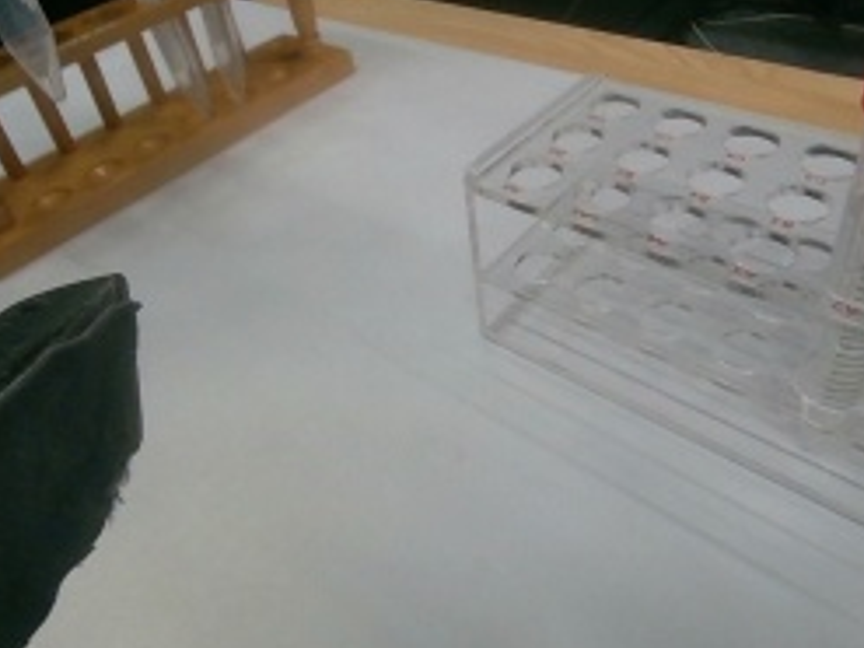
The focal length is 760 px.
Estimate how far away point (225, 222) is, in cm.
36.7
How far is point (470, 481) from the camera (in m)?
0.237
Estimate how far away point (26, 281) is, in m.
0.351
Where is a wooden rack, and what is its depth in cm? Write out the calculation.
Pixel: (19, 211)
Opposite edges: (93, 7), (165, 179)
Apparent size = √((165 - 93)² + (179 - 7)²) = 186 px
Real size ≈ 8.9 cm
Distance = focal length · real size / apparent size = 760 · 8.9 / 186 = 36.4 cm
